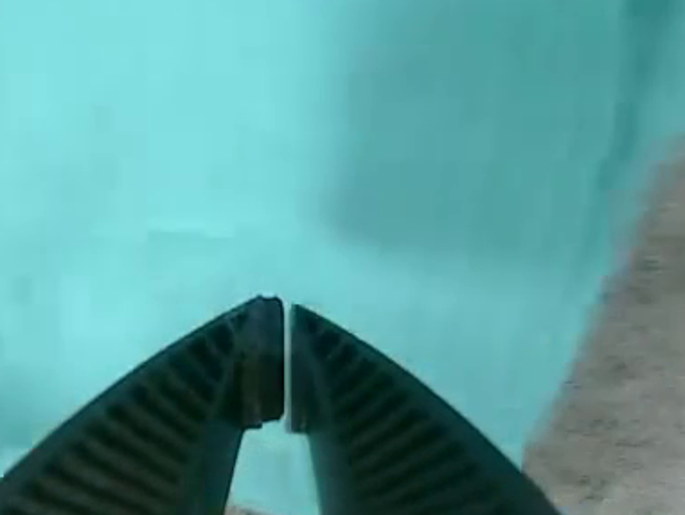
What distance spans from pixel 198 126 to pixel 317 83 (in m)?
0.025

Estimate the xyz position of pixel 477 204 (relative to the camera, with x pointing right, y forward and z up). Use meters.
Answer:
(0.028, 0.166, 0.011)

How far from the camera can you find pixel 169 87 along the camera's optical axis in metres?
0.155

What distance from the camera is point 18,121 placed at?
0.155 meters

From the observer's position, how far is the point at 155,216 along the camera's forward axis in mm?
163

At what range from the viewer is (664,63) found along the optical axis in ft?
0.498

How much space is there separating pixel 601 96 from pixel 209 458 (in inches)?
3.99

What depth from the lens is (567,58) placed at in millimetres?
152

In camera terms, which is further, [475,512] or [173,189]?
[173,189]

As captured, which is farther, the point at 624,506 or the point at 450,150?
the point at 624,506

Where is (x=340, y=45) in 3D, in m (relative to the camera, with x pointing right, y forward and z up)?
(0.000, 0.151, 0.040)

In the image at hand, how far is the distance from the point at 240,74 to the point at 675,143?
0.086 metres

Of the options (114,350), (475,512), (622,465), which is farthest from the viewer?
(622,465)

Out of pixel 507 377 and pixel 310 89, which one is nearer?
pixel 310 89

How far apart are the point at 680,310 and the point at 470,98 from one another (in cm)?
6.7

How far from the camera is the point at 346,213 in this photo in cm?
16.7

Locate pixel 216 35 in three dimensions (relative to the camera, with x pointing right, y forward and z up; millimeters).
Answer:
(-24, 150, 42)

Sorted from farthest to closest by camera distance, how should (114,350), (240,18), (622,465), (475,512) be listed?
(622,465)
(114,350)
(240,18)
(475,512)

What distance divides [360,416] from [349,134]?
6.9cm

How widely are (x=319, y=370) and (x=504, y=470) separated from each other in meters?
0.033

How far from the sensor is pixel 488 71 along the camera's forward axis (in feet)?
0.503

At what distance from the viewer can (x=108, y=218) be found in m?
0.162

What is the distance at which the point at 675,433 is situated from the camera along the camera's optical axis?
191mm
